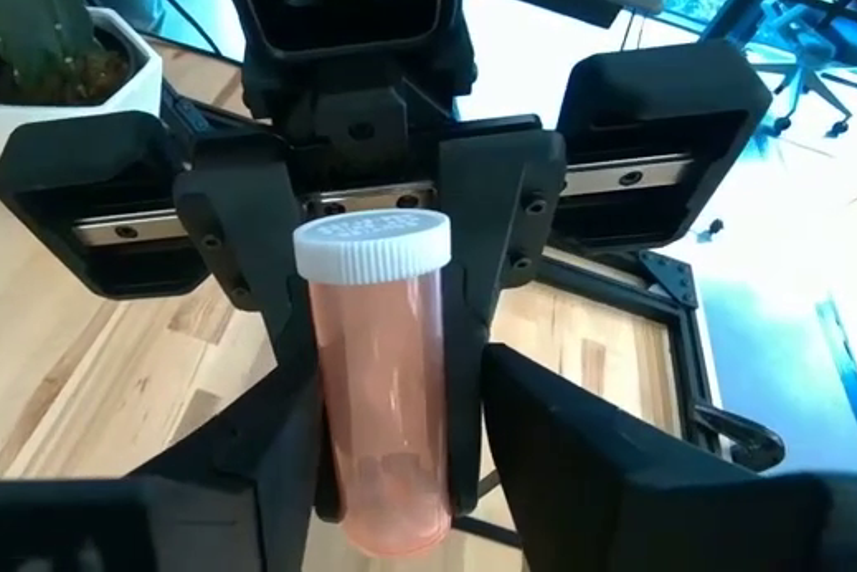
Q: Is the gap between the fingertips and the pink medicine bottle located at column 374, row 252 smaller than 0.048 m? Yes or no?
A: yes
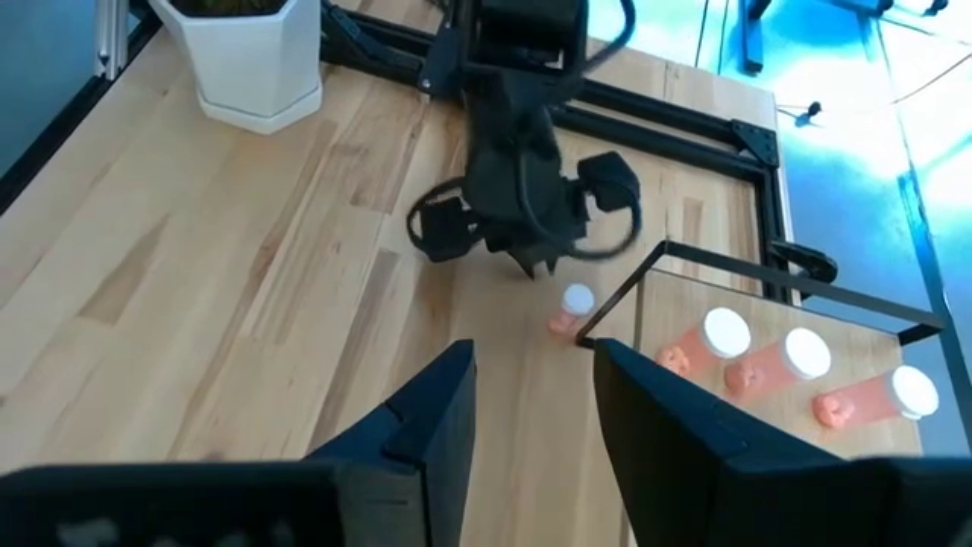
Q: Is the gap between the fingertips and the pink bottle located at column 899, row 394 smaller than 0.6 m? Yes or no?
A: yes
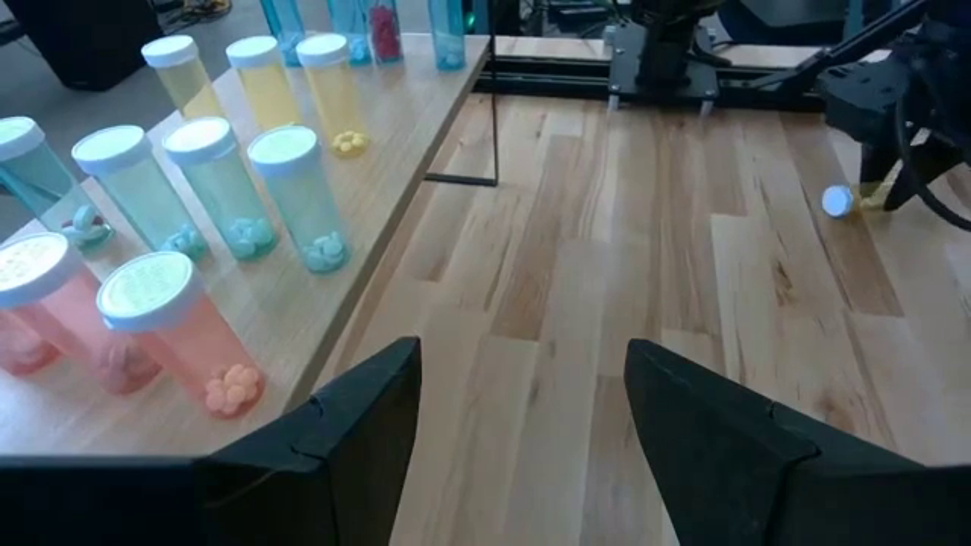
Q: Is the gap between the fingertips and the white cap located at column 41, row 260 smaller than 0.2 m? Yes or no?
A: yes
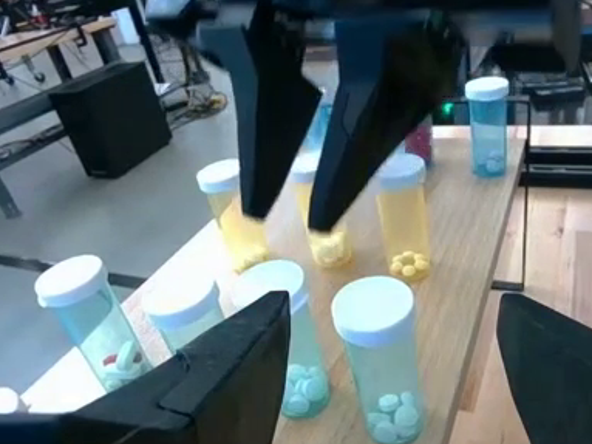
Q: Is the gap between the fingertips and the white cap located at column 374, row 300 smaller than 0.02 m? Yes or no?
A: no
